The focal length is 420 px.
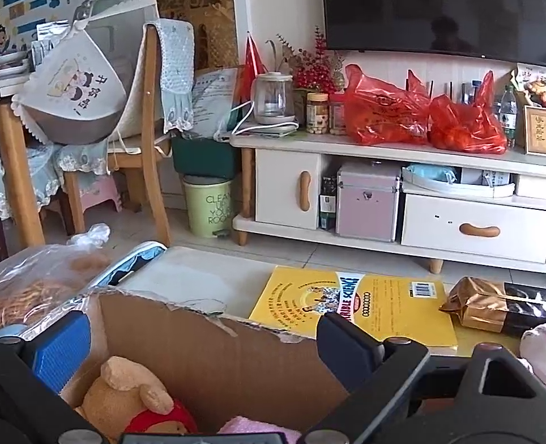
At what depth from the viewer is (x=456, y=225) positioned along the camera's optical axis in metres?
1.32

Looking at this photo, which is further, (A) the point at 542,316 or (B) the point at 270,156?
(B) the point at 270,156

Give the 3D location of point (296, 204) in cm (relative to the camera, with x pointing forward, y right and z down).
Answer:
(153.4, 8.6, -6.1)

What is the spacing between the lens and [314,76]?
5.151 feet

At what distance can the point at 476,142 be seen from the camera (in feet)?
4.10

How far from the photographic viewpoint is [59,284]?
563 mm

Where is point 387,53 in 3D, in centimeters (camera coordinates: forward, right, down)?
(149.1, 45.6, -63.6)

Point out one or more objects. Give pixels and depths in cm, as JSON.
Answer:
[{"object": "brown teddy bear", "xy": [125, 392], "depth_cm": 27.3}, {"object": "cardboard box", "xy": [227, 353], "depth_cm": 27.9}, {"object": "yellow book", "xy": [357, 301], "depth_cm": 50.7}, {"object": "TV cabinet", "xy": [453, 206], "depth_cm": 130.7}]

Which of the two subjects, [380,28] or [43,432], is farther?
[380,28]

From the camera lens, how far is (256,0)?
1597mm

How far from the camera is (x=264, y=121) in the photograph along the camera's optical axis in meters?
1.51

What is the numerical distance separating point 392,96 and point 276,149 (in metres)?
0.45

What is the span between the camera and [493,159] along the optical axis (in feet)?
4.01

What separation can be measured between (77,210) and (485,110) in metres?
1.63

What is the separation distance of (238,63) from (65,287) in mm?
1416

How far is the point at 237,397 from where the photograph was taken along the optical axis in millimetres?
289

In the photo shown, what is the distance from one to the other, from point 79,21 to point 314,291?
1199 millimetres

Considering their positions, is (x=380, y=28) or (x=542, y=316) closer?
(x=542, y=316)
